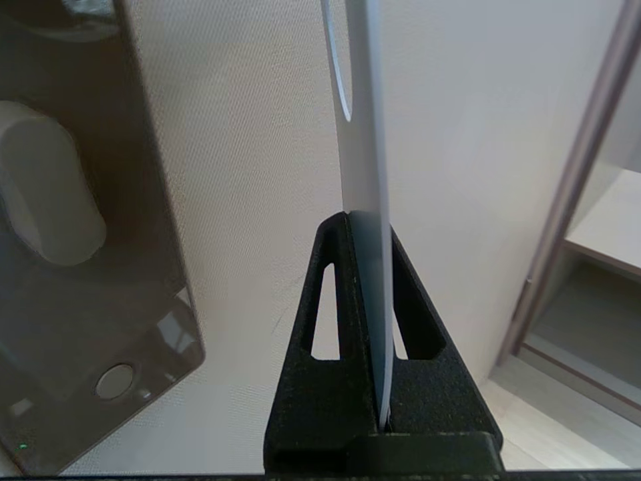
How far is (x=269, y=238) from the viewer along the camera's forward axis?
247 mm

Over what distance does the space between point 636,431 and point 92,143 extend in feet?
4.214

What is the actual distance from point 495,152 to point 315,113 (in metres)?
0.318

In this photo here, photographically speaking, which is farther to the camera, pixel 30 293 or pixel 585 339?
pixel 585 339

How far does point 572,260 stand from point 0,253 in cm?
129.6

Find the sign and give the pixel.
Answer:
[364,168]

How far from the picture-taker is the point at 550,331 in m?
1.181

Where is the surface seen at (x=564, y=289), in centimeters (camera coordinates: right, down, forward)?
(71.7, 14.5, 129.3)

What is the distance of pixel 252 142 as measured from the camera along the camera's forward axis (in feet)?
0.691

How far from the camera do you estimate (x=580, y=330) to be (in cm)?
118.0

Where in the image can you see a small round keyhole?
(115, 381)

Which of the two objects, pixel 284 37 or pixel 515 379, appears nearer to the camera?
pixel 284 37

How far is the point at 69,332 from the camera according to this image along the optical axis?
0.161m

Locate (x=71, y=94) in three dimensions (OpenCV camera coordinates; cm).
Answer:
(-7.5, -4.4, 13.0)

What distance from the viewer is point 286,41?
0.203m

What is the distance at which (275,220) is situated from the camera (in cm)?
24.6

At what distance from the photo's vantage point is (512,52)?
41.7 cm

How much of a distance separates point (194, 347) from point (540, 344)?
1143 mm
